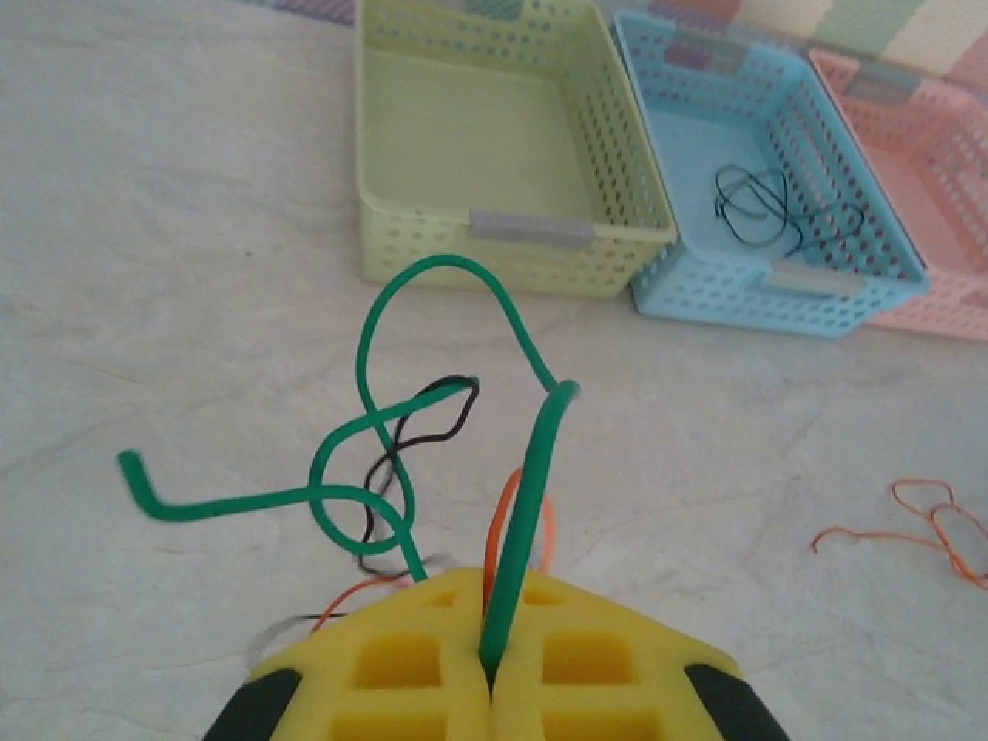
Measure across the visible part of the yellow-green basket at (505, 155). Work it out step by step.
Actual size ≈ 22.3 cm
Edge pixels: (358, 148), (650, 148)
Size in the image = 650 - 358 = 292 px
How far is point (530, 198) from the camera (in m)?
0.497
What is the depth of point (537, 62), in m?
0.570
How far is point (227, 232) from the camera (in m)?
0.406
